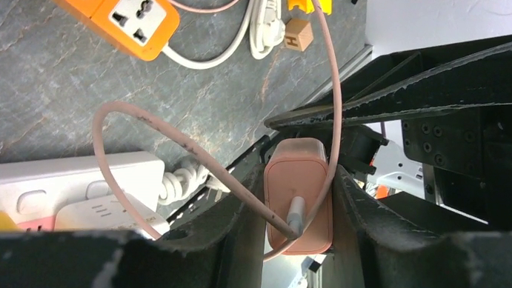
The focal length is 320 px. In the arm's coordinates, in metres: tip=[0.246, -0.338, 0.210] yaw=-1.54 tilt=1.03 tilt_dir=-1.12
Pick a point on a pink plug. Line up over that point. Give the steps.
Pink plug: at (298, 198)
Spot straight below the gripper: (81, 81)
Gap right in the image ~ -0.020 m (measured parallel to the ground, though from here the point appears right of the landing spot)
Gap up in the image ~ 0.004 m
Image right, in the arm's axes = (cos(yaw), sin(yaw)) = (cos(-1.54), sin(-1.54)) = (0.031, -1.000)
Image up, in the arm's axes = (-sin(yaw), cos(yaw)) = (1.000, 0.031)
Move = gap right * image right + gap up * image up = -0.020 * (0.031, -1.000) + 0.004 * (1.000, 0.031) = (0.003, 0.020) m
New position = tip + move = (0.246, -0.338) + (0.003, 0.020) = (0.249, -0.318) m
Distance to move = sqrt(0.003**2 + 0.020**2) = 0.02022 m
Already lined up (within 0.02 m)? 0.02022 >= 0.02, so no
